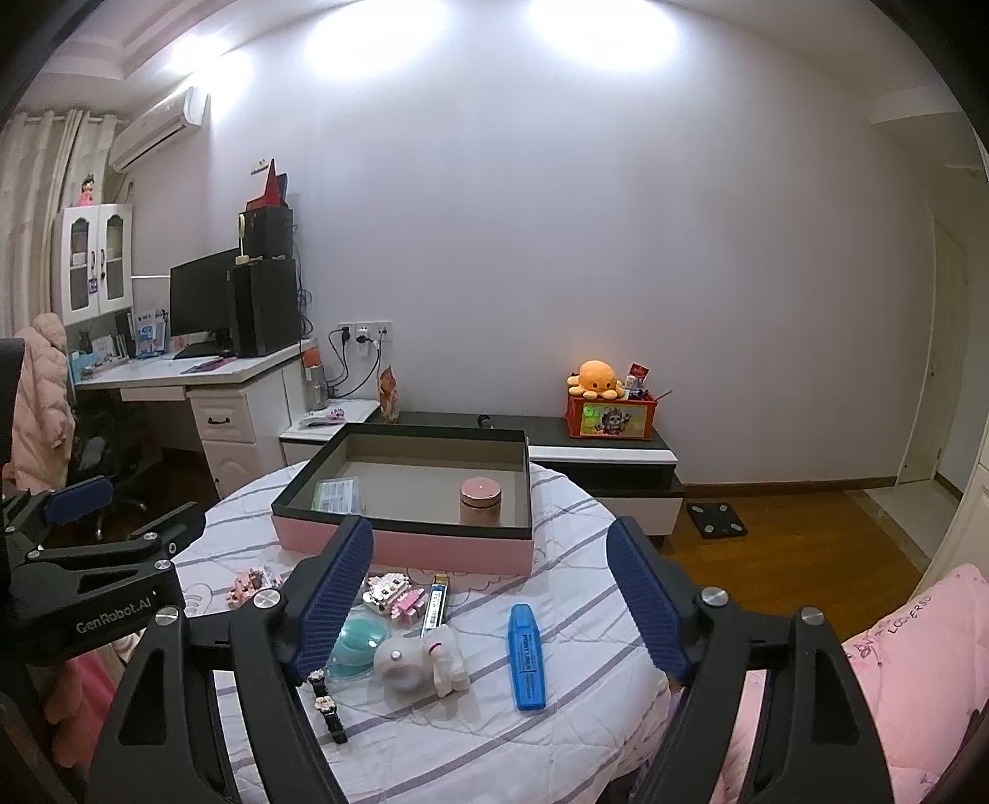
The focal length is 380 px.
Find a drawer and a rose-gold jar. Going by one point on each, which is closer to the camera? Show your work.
Drawer: at (221, 417), depth ≈ 110.4 cm
Rose-gold jar: at (479, 492), depth ≈ 40.1 cm
Depths: 40.1 < 110.4
Closer: rose-gold jar
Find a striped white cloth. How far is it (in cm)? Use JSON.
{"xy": [465, 746], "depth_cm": 18.9}
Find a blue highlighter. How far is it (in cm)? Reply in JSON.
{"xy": [523, 632], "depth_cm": 27.7}
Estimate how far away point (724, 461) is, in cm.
161.7
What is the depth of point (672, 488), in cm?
126.0
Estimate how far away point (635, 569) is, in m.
0.090
